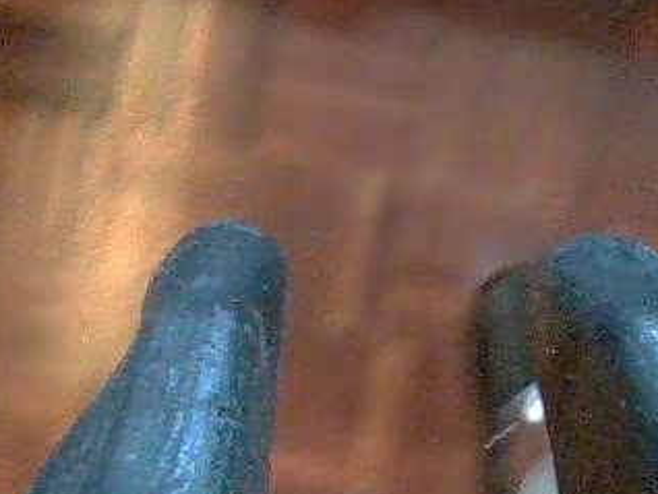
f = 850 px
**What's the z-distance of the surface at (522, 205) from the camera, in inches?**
~26.9in.

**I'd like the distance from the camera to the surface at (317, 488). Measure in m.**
~0.707m.

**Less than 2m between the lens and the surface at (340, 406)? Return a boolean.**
True

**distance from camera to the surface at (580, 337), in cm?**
~8.4cm.

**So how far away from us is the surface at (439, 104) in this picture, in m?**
~0.692m.

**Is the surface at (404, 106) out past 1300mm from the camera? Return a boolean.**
False

